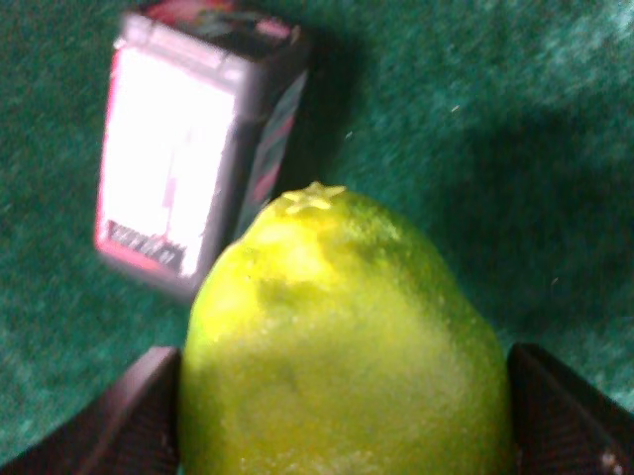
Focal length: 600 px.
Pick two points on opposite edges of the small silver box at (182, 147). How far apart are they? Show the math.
True size ~ 5.3 cm
Edge pixels: (103, 137), (284, 160)
Apparent size = sqrt((284 - 103)**2 + (160 - 137)**2) = 182 px
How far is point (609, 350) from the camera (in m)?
0.204
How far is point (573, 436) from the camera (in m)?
0.094
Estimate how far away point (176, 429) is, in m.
0.114
